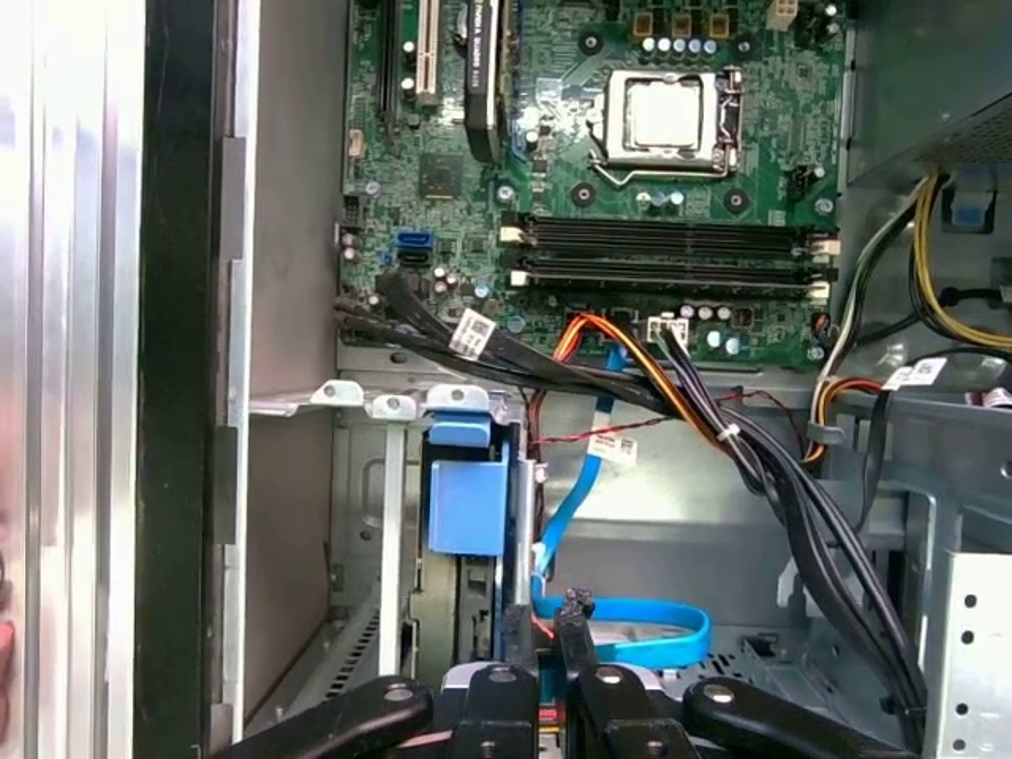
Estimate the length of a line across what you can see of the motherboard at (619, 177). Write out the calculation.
True size ≈ 24.3 cm
Edges: (343, 167), (836, 185)
Size in pixels = sqrt((836 - 343)^2 + (185 - 167)^2) = 493 px
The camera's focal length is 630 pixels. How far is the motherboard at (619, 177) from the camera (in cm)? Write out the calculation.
Distance from the camera = focal length * true size / size in pixels = 630 * 24.3 / 493 = 31.1 cm
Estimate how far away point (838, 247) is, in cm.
28.9
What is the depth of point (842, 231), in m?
0.32
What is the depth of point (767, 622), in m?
0.33
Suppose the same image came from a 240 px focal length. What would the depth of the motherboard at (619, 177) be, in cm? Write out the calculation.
Distance from the camera = focal length * true size / size in pixels = 240 * 24.3 / 493 = 11.8 cm
